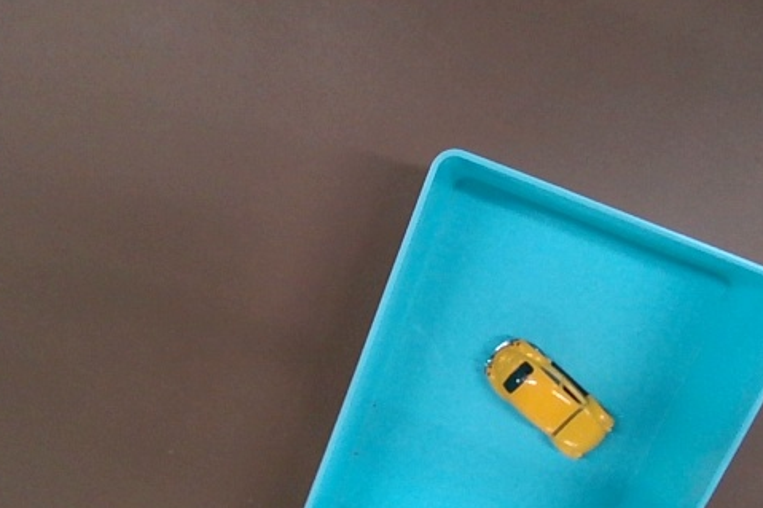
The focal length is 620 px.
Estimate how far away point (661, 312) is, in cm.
47.3
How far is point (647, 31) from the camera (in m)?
0.435
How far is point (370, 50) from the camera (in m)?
0.461
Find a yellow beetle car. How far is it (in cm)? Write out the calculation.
Position in the image: (523, 375)
Edges: (496, 349), (598, 443)
Size in the image = √((598 - 496)² + (443 - 349)²) = 139 px
True size ≈ 10.5 cm
Distance from the camera = focal length · true size / size in the image = 620 · 10.5 / 139 = 46.8 cm
